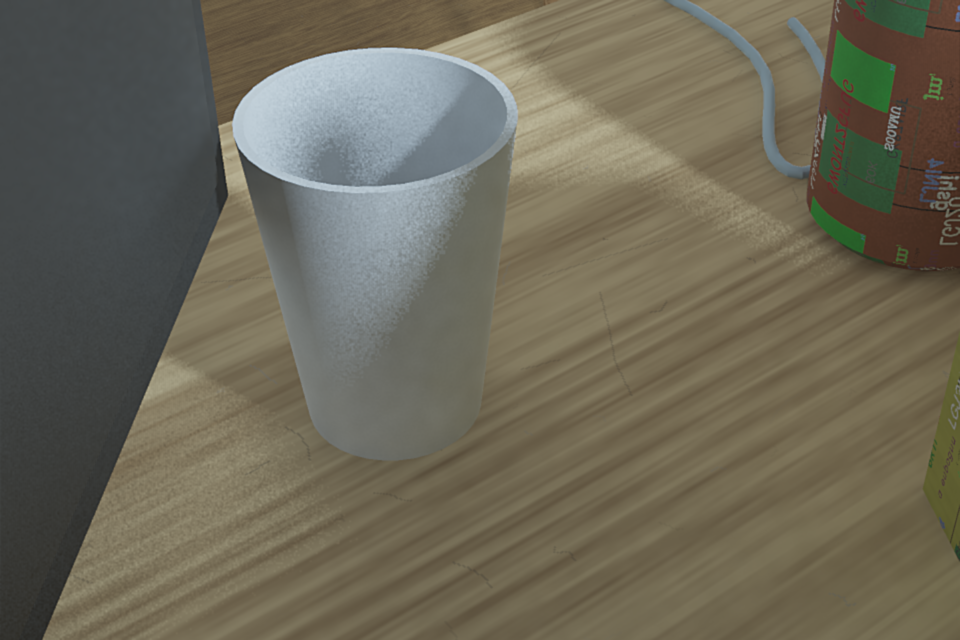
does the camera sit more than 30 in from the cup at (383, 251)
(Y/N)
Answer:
N
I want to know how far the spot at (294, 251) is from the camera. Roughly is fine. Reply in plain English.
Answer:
The distance from the camera to the spot at (294, 251) is 16 in.
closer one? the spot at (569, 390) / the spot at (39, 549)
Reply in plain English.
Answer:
Weighing the spot at (569, 390) against the spot at (39, 549) for camera distance, the nearer is the spot at (39, 549).
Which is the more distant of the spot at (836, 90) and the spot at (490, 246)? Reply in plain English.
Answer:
Between the spot at (836, 90) and the spot at (490, 246), the object deeper in the scene is the spot at (836, 90).
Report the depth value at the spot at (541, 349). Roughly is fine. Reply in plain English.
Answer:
The camera is separated from the spot at (541, 349) by 20 in.
